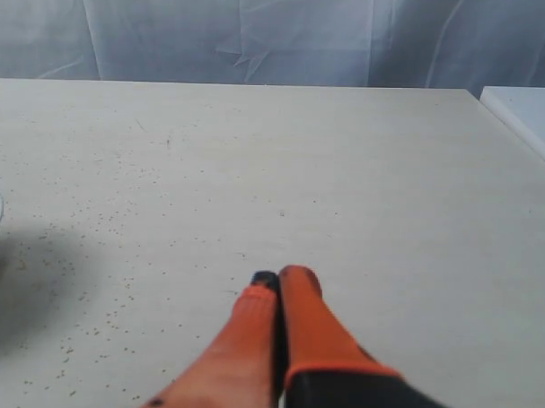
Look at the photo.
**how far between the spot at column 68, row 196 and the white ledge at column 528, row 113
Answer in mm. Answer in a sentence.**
The Euclidean distance from the spot at column 68, row 196 to the white ledge at column 528, row 113 measures 578mm.

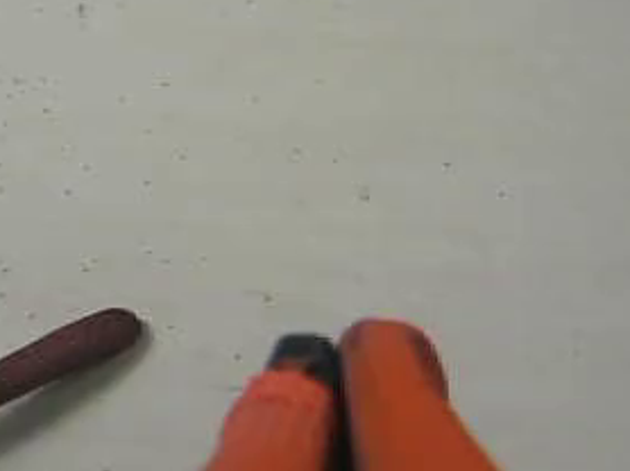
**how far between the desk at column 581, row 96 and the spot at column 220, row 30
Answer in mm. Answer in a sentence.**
The Euclidean distance from the desk at column 581, row 96 to the spot at column 220, row 30 measures 166mm.

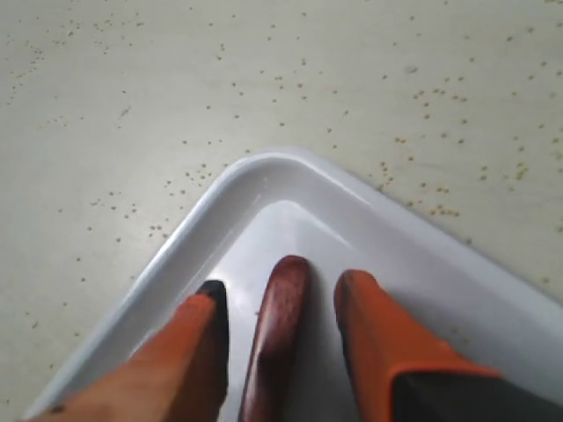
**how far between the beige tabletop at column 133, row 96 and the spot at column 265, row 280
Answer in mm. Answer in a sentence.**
The Euclidean distance from the beige tabletop at column 133, row 96 to the spot at column 265, row 280 measures 133mm.

